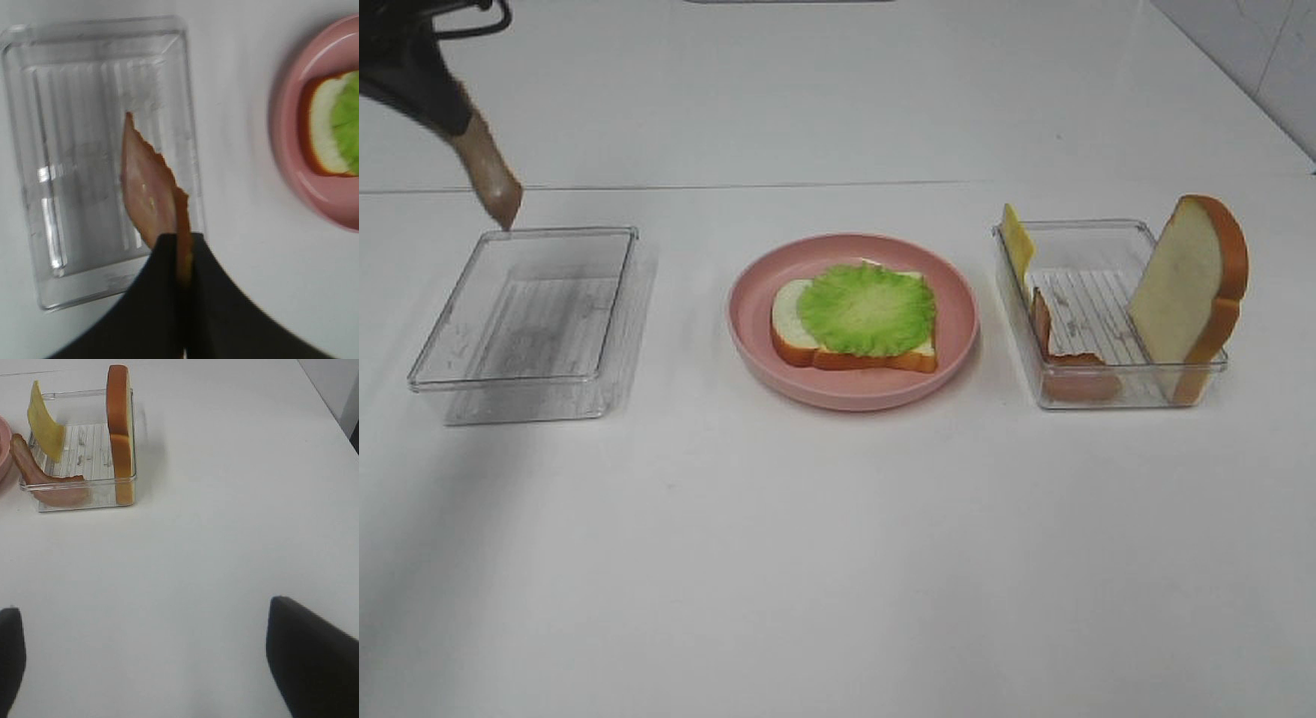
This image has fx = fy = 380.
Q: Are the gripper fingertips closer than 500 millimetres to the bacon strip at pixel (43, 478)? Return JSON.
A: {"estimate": true}
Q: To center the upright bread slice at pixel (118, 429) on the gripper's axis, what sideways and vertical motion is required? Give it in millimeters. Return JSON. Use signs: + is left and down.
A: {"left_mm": 14, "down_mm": -28}
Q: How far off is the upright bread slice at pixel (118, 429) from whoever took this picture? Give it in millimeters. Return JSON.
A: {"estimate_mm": 387}
